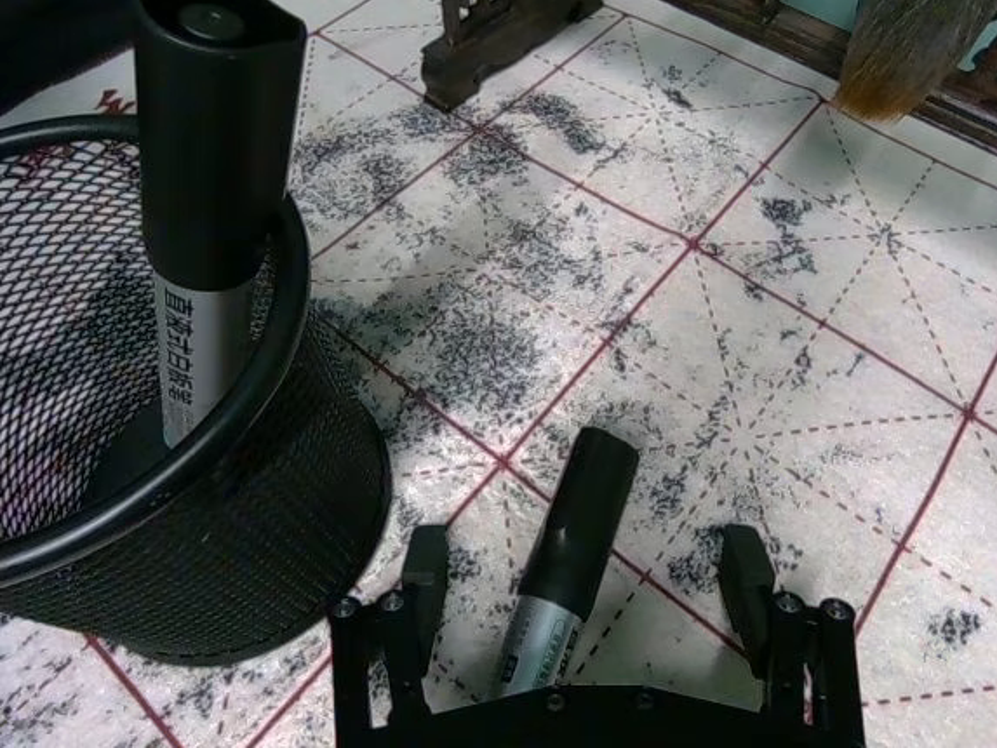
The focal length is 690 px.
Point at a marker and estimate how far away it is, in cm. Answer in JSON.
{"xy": [566, 566], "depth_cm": 16.3}
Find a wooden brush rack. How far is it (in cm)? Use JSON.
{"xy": [508, 0], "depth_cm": 26.5}
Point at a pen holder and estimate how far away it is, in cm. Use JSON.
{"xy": [199, 552], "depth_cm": 11.7}
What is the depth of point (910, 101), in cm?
18.0
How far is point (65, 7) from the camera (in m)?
0.312
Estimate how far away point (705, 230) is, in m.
0.240
